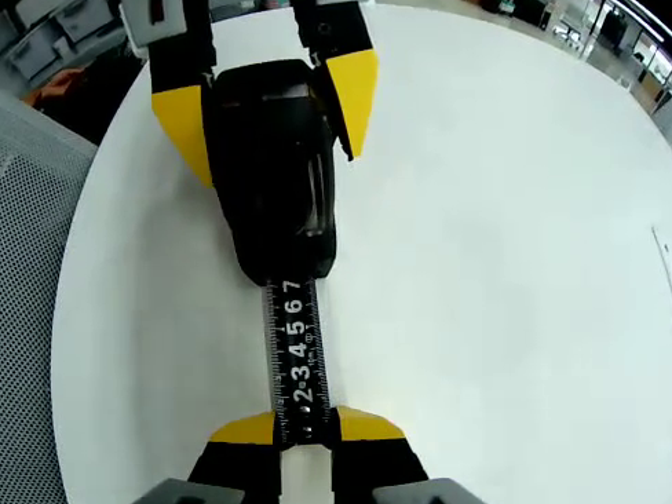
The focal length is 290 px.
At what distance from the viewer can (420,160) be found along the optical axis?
0.182m

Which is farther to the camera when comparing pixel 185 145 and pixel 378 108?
pixel 378 108

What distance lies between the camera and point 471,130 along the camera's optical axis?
200 mm

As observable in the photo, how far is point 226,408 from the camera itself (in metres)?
0.117

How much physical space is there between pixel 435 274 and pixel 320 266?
0.063 meters

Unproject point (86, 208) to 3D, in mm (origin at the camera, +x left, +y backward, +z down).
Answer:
(197, -168, -40)

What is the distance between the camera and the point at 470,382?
4.88 inches

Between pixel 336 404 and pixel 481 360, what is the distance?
0.076m

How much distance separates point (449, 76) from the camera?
0.236 metres

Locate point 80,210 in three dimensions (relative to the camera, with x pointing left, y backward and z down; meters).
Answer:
(0.204, -0.167, -0.040)

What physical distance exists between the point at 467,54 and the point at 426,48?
0.190 ft

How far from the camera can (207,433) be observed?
0.362ft

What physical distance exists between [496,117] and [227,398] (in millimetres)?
287

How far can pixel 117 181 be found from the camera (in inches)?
6.99

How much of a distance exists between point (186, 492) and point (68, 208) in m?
0.265

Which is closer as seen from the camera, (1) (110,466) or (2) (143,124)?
(1) (110,466)

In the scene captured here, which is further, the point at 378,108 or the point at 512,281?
the point at 378,108

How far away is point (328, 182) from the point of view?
0.106 meters

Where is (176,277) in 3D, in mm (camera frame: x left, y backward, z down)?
(88, -144, 13)

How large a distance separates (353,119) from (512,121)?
197 millimetres

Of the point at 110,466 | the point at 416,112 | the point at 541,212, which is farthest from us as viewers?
the point at 416,112

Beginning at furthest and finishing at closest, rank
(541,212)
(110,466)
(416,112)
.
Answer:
(416,112), (541,212), (110,466)

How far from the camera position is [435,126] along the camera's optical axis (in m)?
0.198
